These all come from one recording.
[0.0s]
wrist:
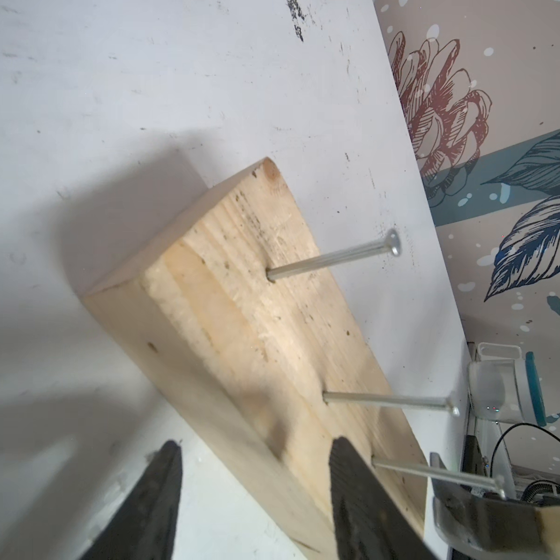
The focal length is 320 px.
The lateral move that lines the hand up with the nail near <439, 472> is 8 centimetres right.
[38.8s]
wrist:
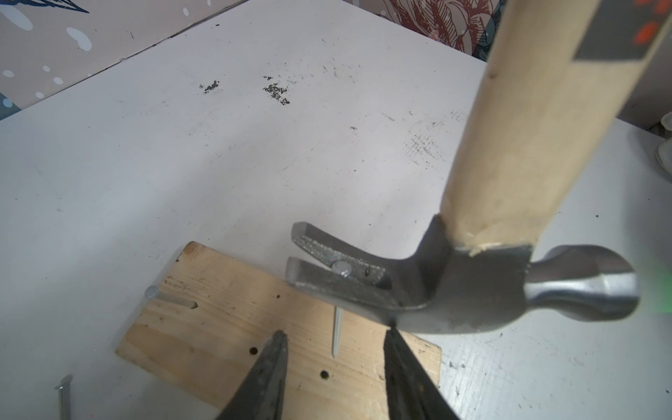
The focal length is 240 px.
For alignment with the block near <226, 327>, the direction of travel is left.
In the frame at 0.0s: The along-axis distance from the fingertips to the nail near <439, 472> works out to 2 centimetres.
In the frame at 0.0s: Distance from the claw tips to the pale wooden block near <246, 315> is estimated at 4 centimetres.
